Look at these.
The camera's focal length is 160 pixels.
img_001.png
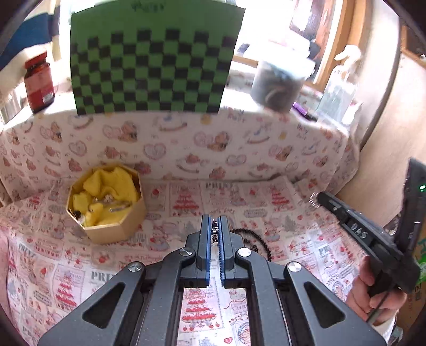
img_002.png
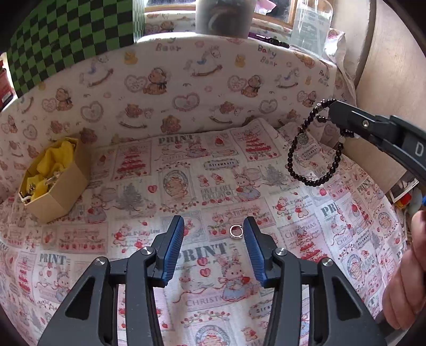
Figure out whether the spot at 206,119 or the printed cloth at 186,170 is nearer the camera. The printed cloth at 186,170, it seems.
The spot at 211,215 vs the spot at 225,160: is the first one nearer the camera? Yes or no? yes
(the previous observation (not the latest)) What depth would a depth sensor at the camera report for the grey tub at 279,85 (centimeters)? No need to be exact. Looks like 21 centimeters.
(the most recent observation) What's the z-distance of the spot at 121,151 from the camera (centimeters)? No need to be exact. It's roughly 21 centimeters from the lens.
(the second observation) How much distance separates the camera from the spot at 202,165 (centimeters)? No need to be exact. Close to 20 centimeters.
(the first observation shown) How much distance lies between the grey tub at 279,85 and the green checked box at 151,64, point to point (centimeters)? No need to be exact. roughly 18 centimeters
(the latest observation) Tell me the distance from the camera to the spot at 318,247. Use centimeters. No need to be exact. Its depth is about 14 centimeters.
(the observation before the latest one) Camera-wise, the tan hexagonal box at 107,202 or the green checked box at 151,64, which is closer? The green checked box is closer to the camera.
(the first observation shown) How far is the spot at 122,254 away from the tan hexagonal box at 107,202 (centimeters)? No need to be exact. Straight line: 8 centimeters.
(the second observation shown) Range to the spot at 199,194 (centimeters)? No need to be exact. Close to 18 centimeters.
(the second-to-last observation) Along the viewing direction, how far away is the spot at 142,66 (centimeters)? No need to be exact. Roughly 12 centimeters.
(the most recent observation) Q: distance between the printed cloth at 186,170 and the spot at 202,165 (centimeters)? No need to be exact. Around 2 centimeters, point to point.
